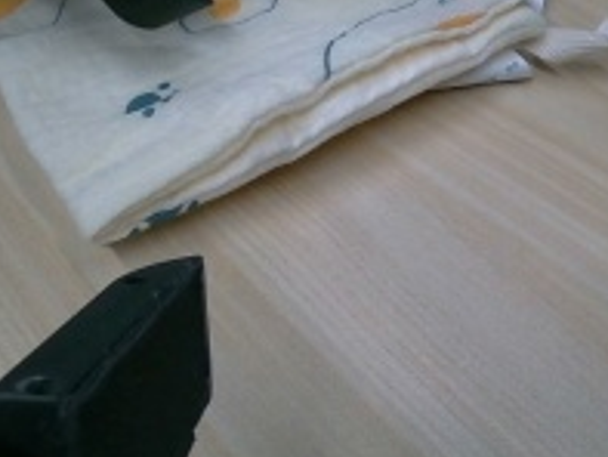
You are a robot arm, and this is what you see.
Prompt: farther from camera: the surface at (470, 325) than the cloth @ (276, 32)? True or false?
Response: false

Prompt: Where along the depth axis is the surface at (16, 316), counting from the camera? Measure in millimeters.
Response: About 163 millimeters.

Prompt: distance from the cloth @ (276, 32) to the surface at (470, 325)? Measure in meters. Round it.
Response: They're about 0.10 meters apart.

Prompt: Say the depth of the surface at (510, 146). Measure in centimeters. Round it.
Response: I'd estimate 18 centimeters.

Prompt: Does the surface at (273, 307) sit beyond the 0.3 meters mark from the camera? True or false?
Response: false

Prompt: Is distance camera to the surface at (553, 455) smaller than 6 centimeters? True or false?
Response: false

